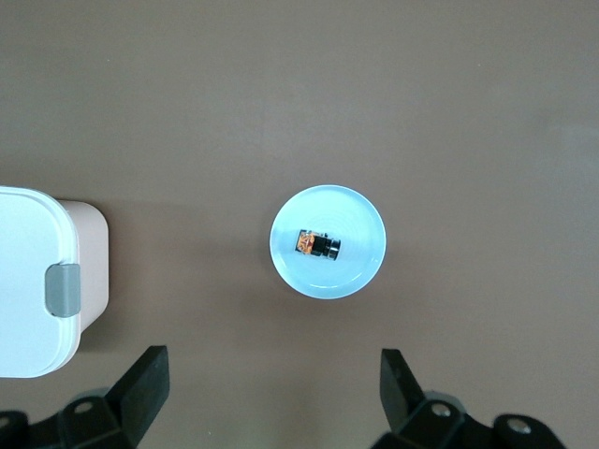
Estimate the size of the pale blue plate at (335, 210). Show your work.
Real size ≈ 18.2 cm
Opposite edges: (270, 242), (385, 242)
Size in pixels = 385 - 270 = 115 px
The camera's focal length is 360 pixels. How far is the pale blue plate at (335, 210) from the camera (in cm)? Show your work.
Depth = focal length · real size / size in pixels = 360 · 18.2 / 115 = 57.0 cm
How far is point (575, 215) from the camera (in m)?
0.592
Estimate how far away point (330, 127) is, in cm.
56.6
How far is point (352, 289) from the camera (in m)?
0.586
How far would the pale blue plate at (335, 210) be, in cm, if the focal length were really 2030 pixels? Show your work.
Depth = focal length · real size / size in pixels = 2030 · 18.2 / 115 = 321.3 cm
